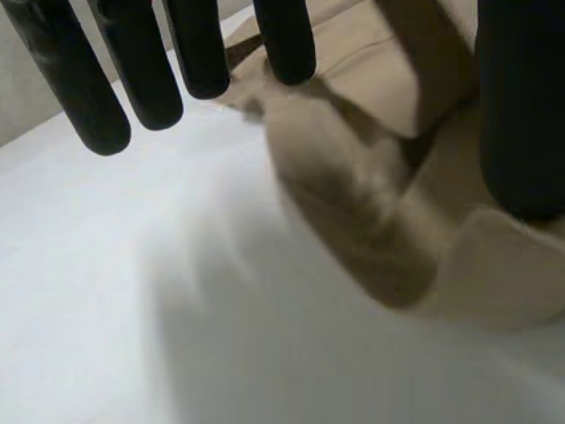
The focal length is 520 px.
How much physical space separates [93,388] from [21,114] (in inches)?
21.50

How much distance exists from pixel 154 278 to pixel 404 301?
11.2 cm

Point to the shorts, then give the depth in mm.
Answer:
(400,223), 180 mm

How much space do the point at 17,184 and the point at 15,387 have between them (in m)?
0.284

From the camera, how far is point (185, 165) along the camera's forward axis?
0.995ft

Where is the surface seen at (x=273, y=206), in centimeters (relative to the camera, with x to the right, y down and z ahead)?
(-0.4, -0.2, 22.4)

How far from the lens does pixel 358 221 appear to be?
0.628 feet

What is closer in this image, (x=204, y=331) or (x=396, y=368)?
(x=396, y=368)

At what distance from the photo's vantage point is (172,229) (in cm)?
24.8

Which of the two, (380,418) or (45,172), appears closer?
(380,418)

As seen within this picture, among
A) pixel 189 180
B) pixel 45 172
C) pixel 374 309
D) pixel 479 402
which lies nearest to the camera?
pixel 479 402

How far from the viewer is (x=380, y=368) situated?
139 mm

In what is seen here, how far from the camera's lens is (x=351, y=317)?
0.157 m

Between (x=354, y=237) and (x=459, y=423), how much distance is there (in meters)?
0.078

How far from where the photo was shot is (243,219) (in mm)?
226

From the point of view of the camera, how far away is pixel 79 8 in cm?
59.4

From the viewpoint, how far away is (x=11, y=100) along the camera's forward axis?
0.619 metres

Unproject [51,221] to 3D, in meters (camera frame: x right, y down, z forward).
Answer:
(-0.147, 0.006, 0.328)
